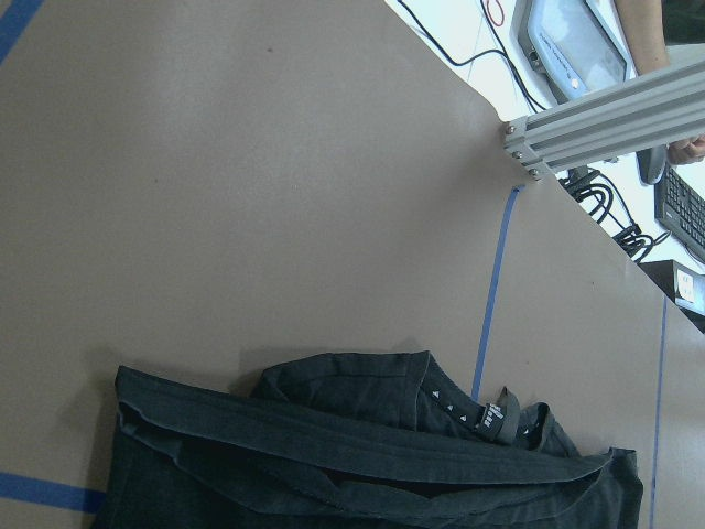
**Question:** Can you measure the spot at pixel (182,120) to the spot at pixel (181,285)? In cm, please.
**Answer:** 9.6

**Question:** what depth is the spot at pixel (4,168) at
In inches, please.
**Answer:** 9.3

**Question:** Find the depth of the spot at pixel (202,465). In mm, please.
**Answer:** 275

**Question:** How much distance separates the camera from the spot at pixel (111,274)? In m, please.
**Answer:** 0.262

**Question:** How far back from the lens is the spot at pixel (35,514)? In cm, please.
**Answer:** 23.0

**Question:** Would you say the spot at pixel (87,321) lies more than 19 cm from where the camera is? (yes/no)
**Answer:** Yes

